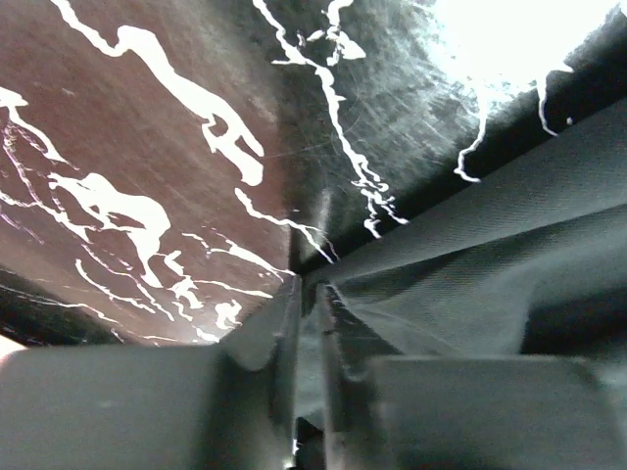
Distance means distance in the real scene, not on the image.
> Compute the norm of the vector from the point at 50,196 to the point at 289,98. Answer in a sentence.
I'd say 9.4 cm.
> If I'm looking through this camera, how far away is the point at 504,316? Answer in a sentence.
That's 13.4 cm.
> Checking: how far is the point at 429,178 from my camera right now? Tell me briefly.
About 11.3 cm.
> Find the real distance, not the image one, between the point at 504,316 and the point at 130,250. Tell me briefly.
roughly 14.1 cm
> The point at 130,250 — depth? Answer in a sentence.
I'd say 14.8 cm.
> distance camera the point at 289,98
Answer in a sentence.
The point at 289,98 sits about 10.0 cm away.
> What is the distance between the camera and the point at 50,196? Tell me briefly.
Estimated at 13.2 cm.
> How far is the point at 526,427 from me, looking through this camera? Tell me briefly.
3.0 cm or so.
